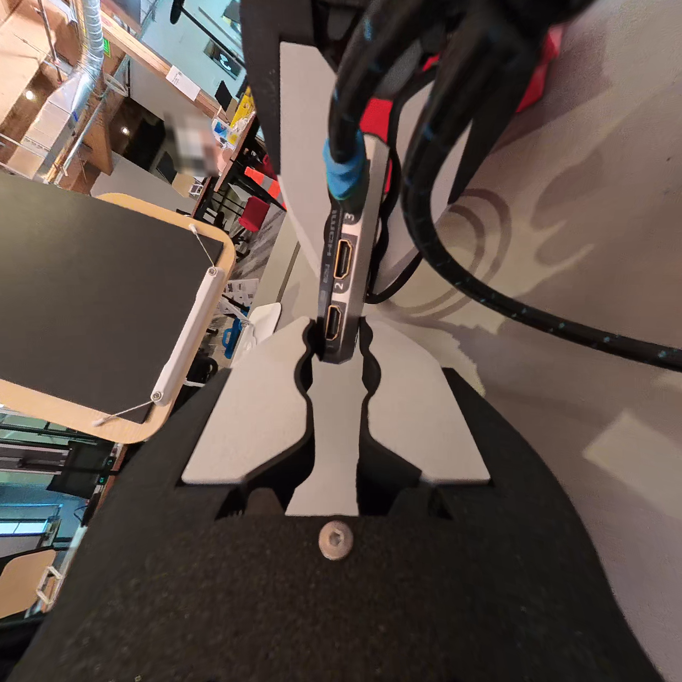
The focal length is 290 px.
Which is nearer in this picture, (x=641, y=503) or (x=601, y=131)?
(x=641, y=503)

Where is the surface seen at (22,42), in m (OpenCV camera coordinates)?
(-4.035, -3.783, 3.630)

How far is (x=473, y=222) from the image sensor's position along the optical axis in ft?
0.805

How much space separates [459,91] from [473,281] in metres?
0.066

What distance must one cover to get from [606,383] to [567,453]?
40 mm

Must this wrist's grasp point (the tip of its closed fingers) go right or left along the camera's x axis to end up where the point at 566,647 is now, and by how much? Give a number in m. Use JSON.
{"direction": "right", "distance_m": 0.032}

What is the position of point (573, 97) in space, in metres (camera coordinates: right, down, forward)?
(0.174, -0.182, 0.214)

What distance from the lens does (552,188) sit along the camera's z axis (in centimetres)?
20.0

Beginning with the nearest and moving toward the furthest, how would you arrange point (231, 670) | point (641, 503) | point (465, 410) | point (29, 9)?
point (231, 670) → point (465, 410) → point (641, 503) → point (29, 9)

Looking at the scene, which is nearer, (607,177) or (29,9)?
(607,177)

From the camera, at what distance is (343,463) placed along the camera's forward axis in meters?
0.262

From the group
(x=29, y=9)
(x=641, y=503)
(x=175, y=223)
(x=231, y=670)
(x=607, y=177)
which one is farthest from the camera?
(x=29, y=9)

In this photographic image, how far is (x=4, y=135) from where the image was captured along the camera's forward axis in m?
4.038

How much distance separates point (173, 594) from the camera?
43mm

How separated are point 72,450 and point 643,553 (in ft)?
6.750

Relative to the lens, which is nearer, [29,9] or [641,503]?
[641,503]

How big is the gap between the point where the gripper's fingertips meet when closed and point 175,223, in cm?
43.1

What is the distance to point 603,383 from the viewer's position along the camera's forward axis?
142 mm

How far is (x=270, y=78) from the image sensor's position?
10.2cm

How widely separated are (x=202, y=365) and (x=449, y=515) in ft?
6.313

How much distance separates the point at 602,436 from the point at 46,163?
625.3cm

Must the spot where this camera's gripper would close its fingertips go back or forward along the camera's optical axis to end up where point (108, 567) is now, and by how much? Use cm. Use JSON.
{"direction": "back", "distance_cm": 9.4}

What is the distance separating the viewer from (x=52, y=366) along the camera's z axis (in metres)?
0.392

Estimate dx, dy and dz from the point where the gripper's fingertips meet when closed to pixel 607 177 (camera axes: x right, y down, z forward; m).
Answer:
(0.165, -0.091, 0.032)

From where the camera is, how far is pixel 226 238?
0.454 m

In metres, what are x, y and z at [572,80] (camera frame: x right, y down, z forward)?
(0.177, -0.200, 0.219)

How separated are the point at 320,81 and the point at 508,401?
0.182 metres
